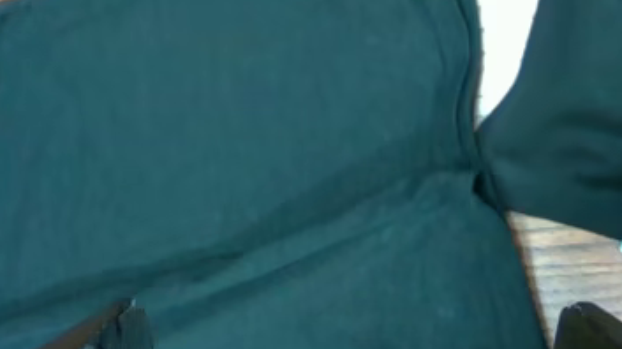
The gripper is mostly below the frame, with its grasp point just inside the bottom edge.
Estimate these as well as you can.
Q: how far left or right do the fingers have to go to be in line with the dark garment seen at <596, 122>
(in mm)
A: right: 110
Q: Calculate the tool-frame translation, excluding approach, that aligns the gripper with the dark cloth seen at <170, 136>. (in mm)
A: left: 107, down: 75
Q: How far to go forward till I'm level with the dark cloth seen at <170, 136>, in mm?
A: 228
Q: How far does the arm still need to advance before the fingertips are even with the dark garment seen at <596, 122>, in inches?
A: 6.4
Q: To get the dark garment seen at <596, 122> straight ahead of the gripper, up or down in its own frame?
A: down
